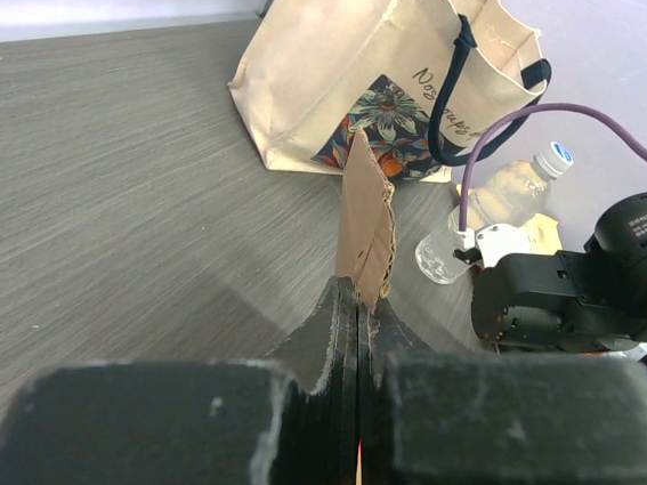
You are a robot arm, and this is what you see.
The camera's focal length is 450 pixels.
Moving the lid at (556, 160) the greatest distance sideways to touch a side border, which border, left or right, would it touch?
left
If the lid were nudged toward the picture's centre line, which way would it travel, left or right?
left
